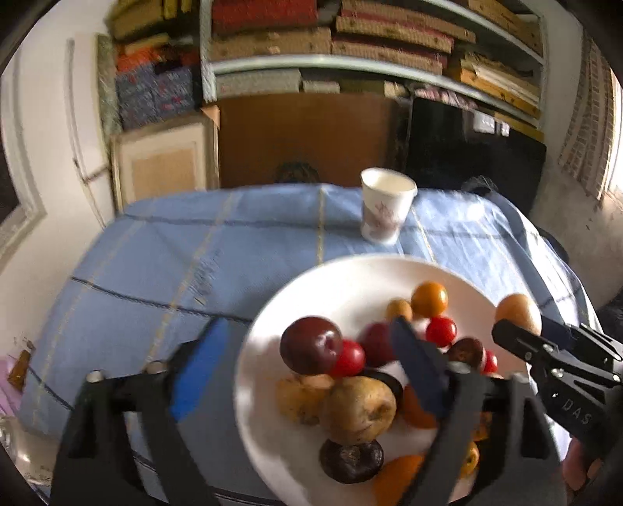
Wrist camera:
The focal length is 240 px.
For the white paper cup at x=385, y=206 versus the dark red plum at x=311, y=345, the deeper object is the white paper cup.
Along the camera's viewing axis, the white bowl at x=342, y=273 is 0.232 m out.
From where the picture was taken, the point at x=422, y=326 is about 0.211 m away.
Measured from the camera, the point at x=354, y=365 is 0.154 m away.
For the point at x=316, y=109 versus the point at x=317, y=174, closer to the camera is the point at x=316, y=109.
